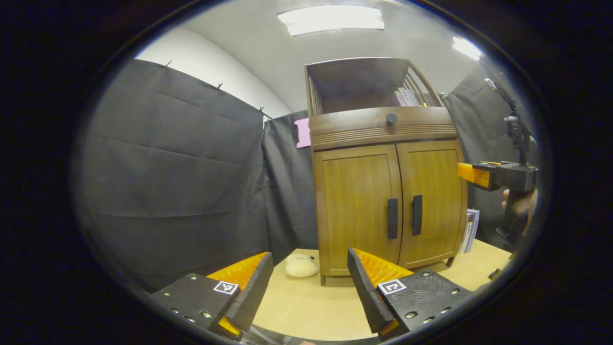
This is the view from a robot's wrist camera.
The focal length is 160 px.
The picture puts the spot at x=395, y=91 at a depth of 70 cm.
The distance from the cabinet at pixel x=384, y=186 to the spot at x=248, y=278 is 48 cm.
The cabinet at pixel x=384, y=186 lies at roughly 46 cm from the camera.
